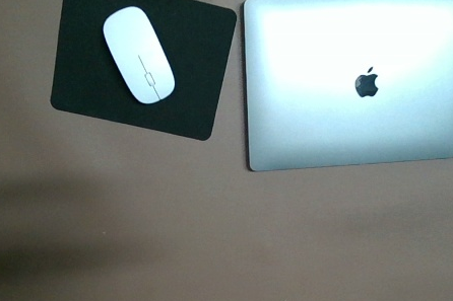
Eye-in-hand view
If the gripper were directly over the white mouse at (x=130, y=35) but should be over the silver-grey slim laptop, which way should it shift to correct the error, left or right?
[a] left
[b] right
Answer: b
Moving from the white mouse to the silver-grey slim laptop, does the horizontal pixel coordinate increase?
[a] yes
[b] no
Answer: a
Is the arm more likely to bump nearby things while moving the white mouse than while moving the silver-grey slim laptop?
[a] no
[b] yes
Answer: a
